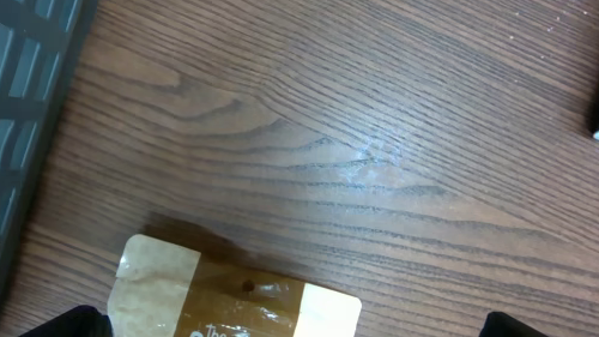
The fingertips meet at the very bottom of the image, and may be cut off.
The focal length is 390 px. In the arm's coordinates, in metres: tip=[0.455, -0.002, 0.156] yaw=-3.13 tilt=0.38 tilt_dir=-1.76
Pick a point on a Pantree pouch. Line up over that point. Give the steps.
Pantree pouch: pixel (234, 334)
Spot straight below the gripper: (269, 223)
Gap right in the image: about -0.021 m
Gap up in the image: about -0.060 m
Image right, in the arm's axes = (cos(yaw), sin(yaw)) = (cos(-3.13), sin(-3.13)) = (-1.000, -0.012)
Image up, in the arm's axes = (-sin(yaw), cos(yaw)) = (0.012, -1.000)
Move = gap right * image right + gap up * image up = -0.021 * (-1.000, -0.012) + (-0.060) * (0.012, -1.000) = (0.020, 0.060) m
Goal = tip + move = (0.455, -0.002) + (0.020, 0.060) = (0.475, 0.058) m
Distance to move = sqrt(0.020^2 + 0.060^2) = 0.063 m
Already lined up (within 0.02 m)? 0.063 >= 0.02, so no
